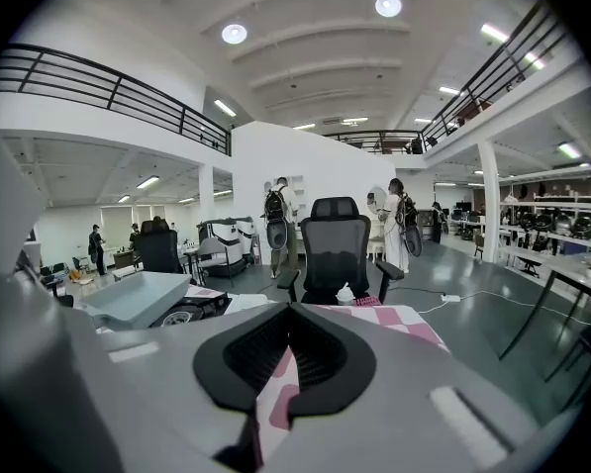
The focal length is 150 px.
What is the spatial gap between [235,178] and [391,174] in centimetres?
386.9

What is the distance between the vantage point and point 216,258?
2434mm

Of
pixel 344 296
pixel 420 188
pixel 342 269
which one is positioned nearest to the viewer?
pixel 344 296

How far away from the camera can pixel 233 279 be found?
8.302ft

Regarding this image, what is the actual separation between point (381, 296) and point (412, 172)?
5.872 metres

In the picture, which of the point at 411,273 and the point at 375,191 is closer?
the point at 411,273

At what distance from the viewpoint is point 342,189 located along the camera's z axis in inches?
123.28

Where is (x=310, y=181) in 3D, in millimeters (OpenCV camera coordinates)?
(337, -1234, 3229)

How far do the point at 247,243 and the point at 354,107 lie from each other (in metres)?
7.797

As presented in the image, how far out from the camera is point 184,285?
296 mm

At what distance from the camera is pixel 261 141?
11.100 feet

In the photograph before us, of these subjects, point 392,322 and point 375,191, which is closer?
point 392,322

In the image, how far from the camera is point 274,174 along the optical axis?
11.106ft

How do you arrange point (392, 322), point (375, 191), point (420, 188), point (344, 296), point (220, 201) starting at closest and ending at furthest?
point (392, 322) → point (344, 296) → point (375, 191) → point (420, 188) → point (220, 201)

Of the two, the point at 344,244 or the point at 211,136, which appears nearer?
the point at 344,244

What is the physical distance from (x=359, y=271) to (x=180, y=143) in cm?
370.5

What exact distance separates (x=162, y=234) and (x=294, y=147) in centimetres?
316.8

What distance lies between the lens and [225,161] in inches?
140.31

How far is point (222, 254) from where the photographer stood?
2516 mm

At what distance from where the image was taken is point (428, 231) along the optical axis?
461.4cm

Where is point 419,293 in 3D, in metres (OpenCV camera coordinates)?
(1.657, 0.766, 1.612)

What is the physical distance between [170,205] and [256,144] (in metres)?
4.823

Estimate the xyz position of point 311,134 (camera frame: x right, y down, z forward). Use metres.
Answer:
(0.389, -2.431, 3.123)
